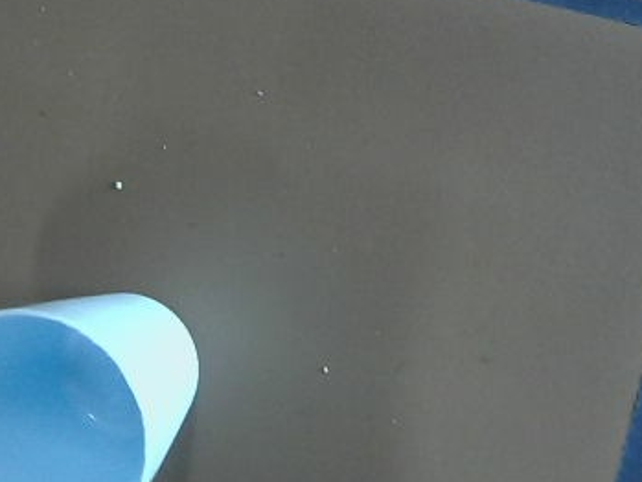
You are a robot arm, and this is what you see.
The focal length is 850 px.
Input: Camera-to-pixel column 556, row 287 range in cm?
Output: 31.4
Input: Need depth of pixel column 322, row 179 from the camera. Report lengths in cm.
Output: 32.2
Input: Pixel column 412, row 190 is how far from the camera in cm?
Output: 31.7
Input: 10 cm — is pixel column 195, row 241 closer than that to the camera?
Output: nope
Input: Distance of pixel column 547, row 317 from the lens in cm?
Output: 31.5
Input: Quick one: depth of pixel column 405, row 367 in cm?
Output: 32.6
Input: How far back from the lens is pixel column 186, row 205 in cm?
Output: 33.2
